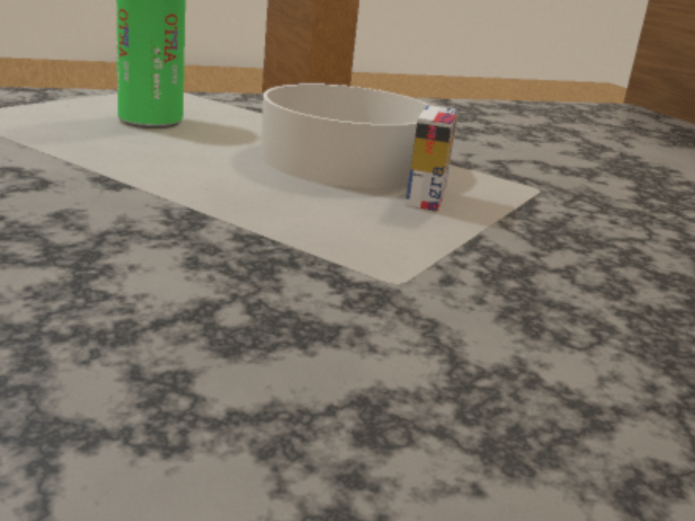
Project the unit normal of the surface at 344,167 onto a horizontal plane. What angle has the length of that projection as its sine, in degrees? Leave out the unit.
89
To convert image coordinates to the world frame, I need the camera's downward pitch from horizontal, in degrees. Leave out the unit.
25
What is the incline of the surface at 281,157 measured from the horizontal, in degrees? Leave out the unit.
89
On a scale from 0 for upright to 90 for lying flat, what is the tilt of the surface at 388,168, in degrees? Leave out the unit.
1
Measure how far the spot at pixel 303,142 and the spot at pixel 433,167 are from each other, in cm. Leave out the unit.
10
